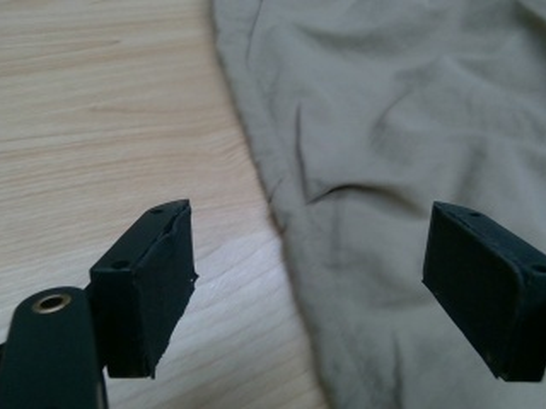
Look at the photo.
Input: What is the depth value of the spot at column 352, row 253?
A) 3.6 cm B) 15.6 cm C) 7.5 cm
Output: B
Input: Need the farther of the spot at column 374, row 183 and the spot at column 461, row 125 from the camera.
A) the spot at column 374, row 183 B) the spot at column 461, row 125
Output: B
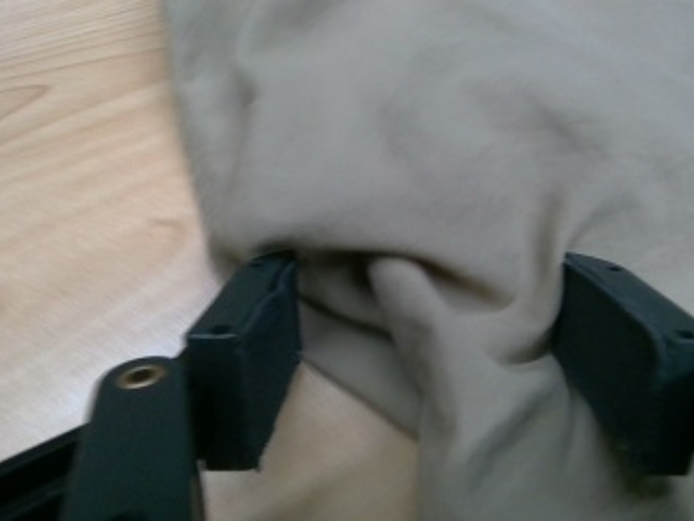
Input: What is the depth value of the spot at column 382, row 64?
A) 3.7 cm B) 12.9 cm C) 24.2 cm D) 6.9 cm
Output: B
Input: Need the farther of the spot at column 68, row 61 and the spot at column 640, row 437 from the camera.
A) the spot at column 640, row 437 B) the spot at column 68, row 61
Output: B
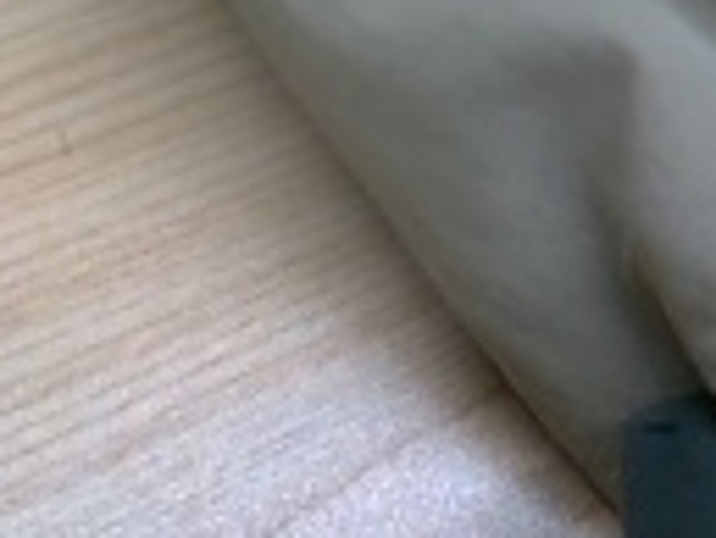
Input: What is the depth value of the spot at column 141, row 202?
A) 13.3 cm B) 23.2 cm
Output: A
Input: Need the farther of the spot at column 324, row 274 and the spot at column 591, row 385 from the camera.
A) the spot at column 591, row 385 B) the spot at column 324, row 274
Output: B
